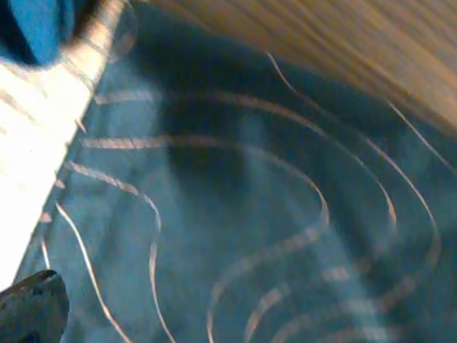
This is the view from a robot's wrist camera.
| remaining gripper advance to the fabric located at [271, 225] | 4.5 cm |
| fingertip-to-fabric located at [271, 225] lateral offset | 0.3 cm to the right |
